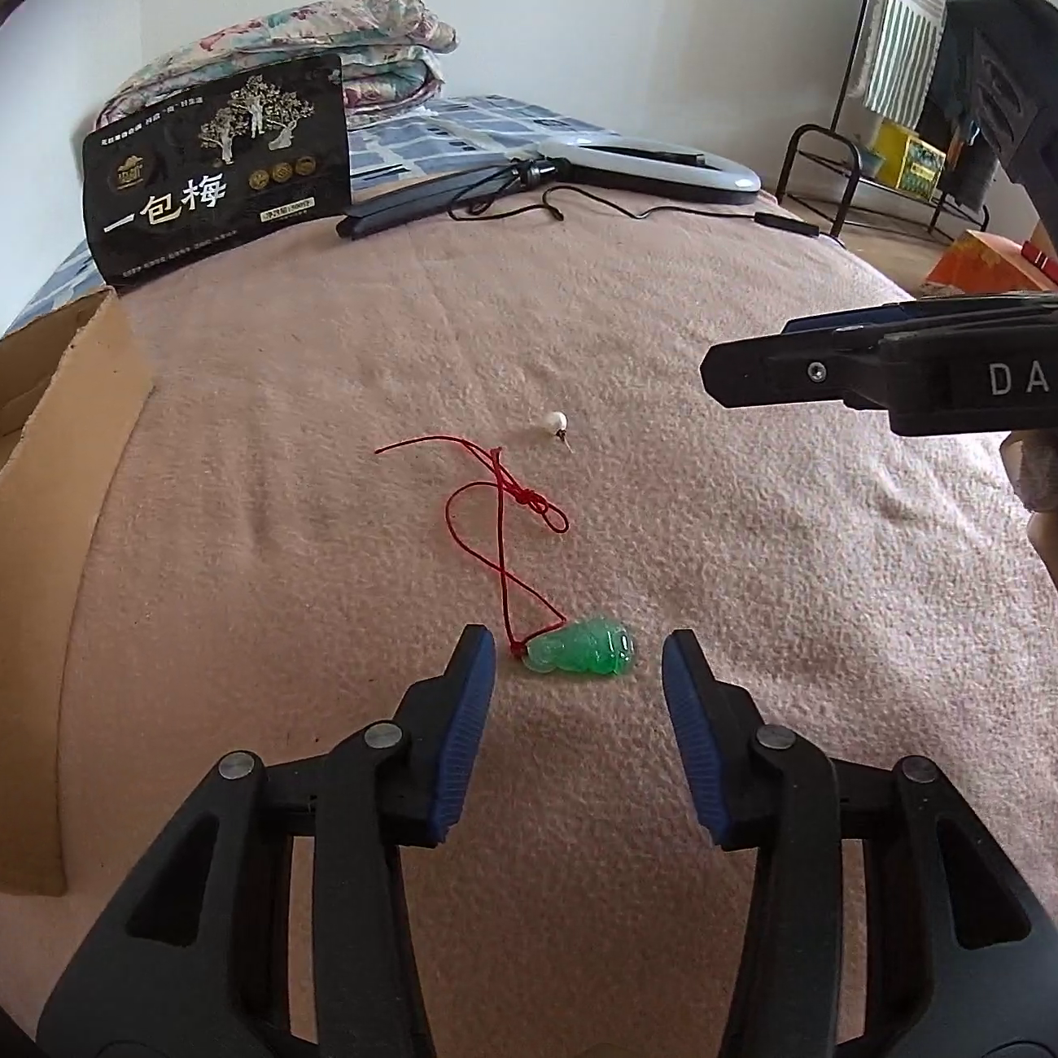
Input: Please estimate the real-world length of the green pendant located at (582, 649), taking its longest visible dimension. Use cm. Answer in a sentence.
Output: In the real world, the longest dimension of the green pendant located at (582, 649) is about 3 cm.
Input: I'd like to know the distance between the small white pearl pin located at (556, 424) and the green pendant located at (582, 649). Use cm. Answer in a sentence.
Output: The distance of the small white pearl pin located at (556, 424) from the green pendant located at (582, 649) is about 9 cm.
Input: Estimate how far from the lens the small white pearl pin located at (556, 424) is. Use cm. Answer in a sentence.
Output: The small white pearl pin located at (556, 424) sits 19 cm from the camera.
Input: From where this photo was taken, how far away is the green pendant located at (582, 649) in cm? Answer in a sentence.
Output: Relative to the camera, the green pendant located at (582, 649) sits at a depth of 14 cm.
